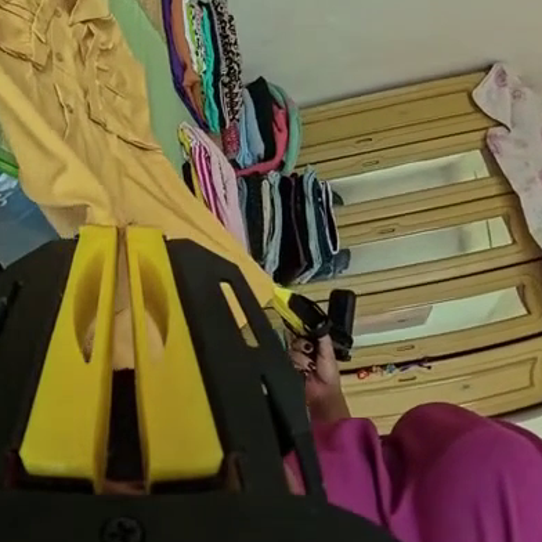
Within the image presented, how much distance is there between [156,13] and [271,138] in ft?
2.868

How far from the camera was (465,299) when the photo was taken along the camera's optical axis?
220.5 cm

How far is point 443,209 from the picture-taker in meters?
2.274

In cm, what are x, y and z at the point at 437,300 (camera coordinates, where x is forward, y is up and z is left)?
(222.7, -17.5, -96.9)

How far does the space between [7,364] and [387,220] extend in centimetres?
239.7

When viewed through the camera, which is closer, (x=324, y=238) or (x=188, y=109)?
(x=188, y=109)

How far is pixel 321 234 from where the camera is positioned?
1.830 meters

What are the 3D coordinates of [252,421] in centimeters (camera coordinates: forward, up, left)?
(7.4, -2.9, 0.2)

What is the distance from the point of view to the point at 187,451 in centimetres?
6.6

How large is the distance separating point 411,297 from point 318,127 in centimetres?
115.0

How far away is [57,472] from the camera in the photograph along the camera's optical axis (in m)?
0.055

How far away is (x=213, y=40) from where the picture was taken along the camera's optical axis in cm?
124.6

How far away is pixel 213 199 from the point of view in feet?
3.818

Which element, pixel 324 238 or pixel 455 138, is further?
pixel 455 138

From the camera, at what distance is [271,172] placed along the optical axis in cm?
186.2

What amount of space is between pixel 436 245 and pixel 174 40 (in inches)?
70.72

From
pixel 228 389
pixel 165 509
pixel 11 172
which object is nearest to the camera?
pixel 165 509

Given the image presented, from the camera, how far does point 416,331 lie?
7.286 feet

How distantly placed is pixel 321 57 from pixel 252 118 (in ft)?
1.848

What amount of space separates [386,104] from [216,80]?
4.876ft

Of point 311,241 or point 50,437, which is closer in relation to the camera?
point 50,437

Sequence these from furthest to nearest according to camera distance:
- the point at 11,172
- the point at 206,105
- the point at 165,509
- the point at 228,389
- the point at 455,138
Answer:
1. the point at 455,138
2. the point at 206,105
3. the point at 11,172
4. the point at 228,389
5. the point at 165,509

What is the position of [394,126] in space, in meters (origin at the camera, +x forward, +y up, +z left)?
(2.328, 0.844, -0.808)
